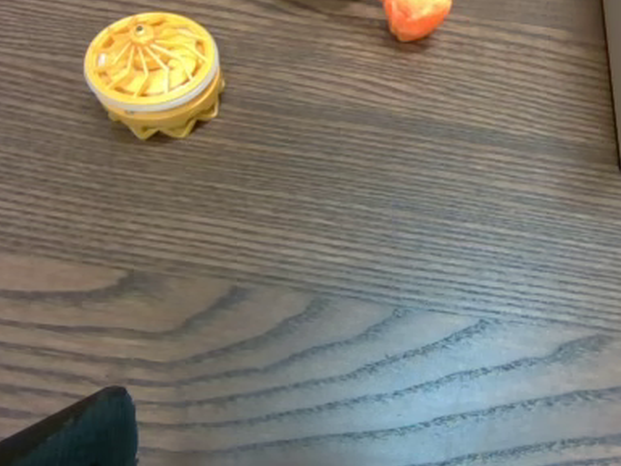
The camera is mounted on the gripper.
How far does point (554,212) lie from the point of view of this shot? Approximately 8.3 inches.
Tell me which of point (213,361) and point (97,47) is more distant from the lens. Point (97,47).
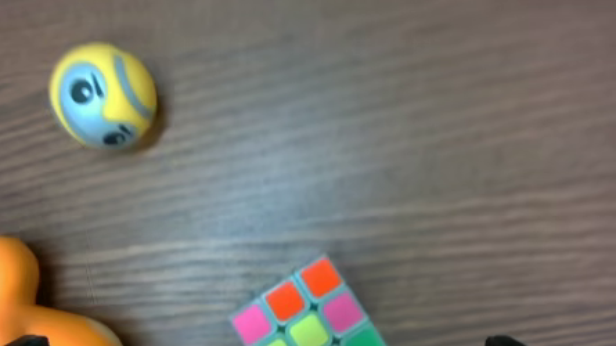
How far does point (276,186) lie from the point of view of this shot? Approximately 10.7 inches.
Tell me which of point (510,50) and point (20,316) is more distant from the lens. Point (510,50).
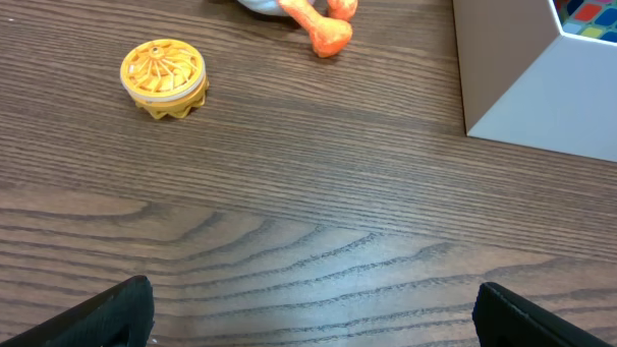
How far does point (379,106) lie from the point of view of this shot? Approximately 9.6 inches.
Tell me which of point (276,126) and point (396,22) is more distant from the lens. Point (396,22).
